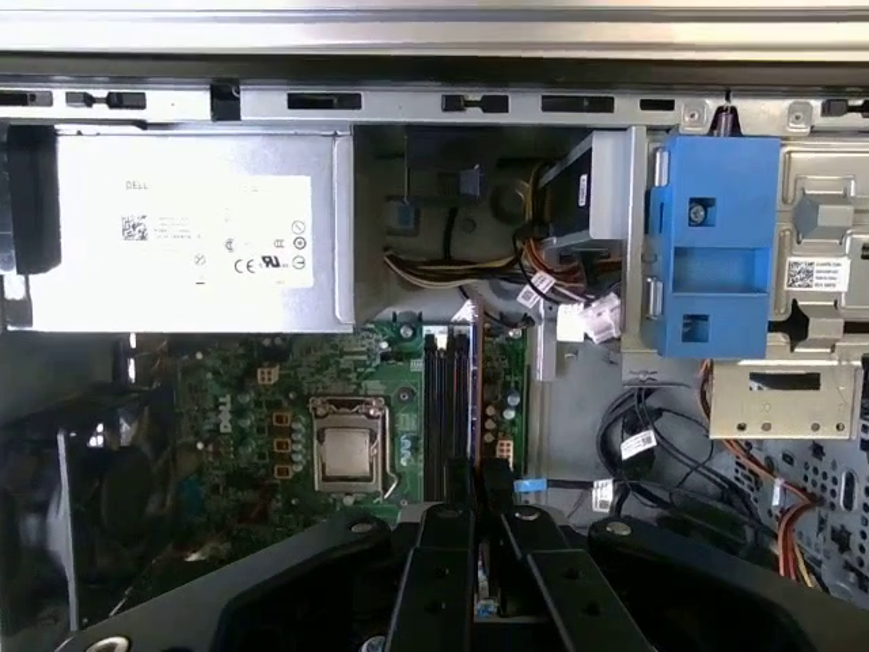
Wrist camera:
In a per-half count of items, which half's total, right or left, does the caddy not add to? Left.
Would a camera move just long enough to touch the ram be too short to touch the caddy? No.
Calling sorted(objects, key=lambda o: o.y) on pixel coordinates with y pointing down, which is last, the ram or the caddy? The ram.
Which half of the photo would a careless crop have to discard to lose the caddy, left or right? Right.
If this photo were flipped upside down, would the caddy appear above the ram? No.
